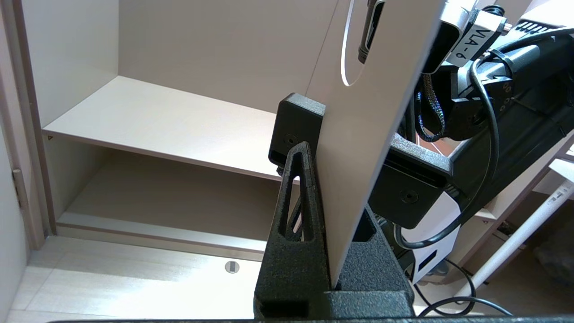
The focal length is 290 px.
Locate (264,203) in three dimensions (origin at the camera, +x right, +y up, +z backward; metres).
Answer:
(-0.088, -0.158, -1.242)

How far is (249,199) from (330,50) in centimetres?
66.6

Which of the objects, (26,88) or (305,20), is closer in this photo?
(26,88)

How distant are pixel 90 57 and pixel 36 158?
337 millimetres

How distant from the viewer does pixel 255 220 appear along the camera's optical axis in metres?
1.162

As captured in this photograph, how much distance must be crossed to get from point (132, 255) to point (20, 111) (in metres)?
0.537

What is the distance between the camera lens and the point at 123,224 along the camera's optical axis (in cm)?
102.4

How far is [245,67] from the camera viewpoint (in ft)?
3.457

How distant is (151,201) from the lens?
3.699 feet

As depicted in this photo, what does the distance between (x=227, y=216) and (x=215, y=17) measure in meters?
0.710

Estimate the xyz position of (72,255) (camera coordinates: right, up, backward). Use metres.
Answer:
(-0.679, -0.285, -0.930)

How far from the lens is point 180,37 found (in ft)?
3.294

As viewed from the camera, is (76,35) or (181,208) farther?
(181,208)

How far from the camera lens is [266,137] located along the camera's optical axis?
0.978m

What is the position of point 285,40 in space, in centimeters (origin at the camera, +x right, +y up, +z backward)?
(0.0, 43.2, -100.3)

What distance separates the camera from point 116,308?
0.841 metres

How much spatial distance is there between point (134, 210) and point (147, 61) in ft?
1.784

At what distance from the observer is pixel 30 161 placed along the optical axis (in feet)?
2.520

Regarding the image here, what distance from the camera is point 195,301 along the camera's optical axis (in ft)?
3.012

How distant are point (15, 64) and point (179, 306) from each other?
2.434ft

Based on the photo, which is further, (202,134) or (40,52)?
(202,134)
